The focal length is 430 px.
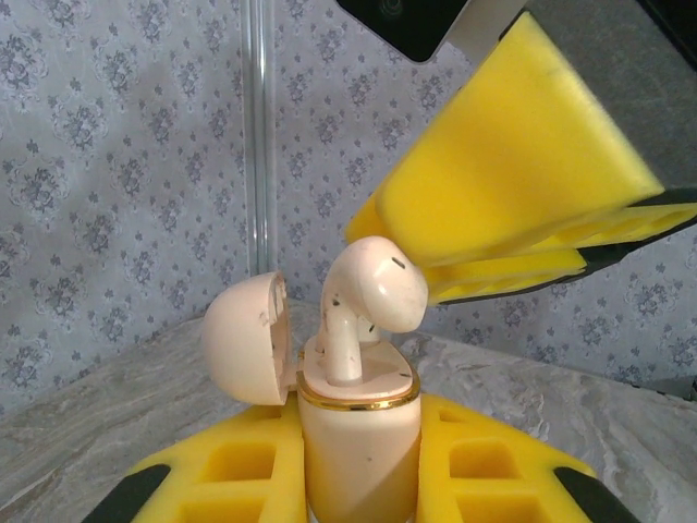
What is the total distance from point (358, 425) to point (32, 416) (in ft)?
1.72

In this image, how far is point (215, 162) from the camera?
0.71 m

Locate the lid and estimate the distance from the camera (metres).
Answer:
[245,339], 0.074 metres

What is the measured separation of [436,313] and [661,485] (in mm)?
376

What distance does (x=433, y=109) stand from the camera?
2.102ft

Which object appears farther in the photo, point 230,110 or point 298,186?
point 298,186

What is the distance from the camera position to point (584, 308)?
2.057 ft

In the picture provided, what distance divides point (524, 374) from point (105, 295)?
1.866 feet

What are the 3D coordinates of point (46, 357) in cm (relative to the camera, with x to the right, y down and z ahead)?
(-35.5, 11.4, 50.0)

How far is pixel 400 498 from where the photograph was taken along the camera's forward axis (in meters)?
0.07

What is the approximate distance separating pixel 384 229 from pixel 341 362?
0.02 m

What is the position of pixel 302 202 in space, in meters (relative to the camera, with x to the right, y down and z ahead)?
(-0.081, -0.109, 0.785)

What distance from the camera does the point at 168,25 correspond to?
0.58m

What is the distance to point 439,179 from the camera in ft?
0.21

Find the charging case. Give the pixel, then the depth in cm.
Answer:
(359,463), 7.0 cm

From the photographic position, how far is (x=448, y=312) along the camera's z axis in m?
0.72

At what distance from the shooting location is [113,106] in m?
0.53

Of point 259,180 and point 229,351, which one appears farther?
point 259,180

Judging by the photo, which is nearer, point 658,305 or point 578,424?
point 578,424
